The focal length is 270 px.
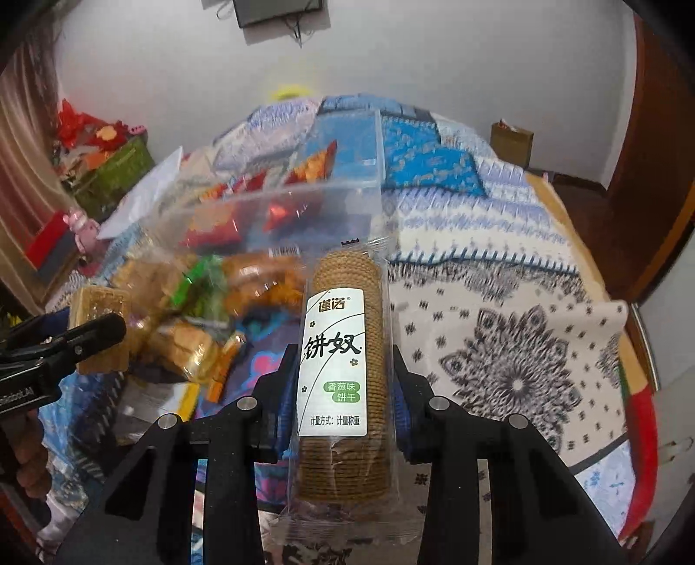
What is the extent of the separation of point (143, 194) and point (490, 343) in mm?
1051

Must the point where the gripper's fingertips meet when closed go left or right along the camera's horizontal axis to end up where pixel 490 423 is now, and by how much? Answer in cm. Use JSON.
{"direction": "right", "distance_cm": 4.6}

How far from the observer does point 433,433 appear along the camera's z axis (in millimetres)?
68

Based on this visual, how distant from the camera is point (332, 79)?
3.331ft

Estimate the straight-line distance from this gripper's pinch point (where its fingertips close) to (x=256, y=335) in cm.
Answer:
8.9

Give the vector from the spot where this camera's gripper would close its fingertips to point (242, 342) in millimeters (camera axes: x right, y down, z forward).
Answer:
(-73, 3, 57)

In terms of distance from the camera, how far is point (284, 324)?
0.641 ft

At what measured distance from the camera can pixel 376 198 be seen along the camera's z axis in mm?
190

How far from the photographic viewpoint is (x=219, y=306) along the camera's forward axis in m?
0.198

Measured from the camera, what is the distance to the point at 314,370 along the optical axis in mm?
93

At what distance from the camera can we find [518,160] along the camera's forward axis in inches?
36.68

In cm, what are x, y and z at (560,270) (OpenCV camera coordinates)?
(21.1, -1.7, 19.2)

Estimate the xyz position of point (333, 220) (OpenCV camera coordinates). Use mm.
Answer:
(-5, -56, 214)

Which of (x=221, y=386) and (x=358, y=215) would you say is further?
(x=358, y=215)

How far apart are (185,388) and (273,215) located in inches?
6.05

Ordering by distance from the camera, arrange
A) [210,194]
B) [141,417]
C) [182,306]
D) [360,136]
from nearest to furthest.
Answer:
[141,417]
[182,306]
[210,194]
[360,136]

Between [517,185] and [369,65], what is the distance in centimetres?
112.9

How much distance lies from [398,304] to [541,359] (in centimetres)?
10.8

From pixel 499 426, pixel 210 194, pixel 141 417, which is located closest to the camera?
pixel 499 426

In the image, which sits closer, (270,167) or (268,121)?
(270,167)

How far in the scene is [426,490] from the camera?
3.97 inches

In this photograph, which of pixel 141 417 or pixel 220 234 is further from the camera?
pixel 220 234

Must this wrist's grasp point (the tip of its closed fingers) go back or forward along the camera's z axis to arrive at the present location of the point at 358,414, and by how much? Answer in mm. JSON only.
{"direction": "back", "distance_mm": 48}

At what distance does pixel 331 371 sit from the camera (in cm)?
9.2

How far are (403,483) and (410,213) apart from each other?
0.234m

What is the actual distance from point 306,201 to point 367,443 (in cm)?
17.2

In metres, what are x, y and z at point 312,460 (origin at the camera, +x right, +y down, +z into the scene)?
(-0.009, 0.057, 0.075)
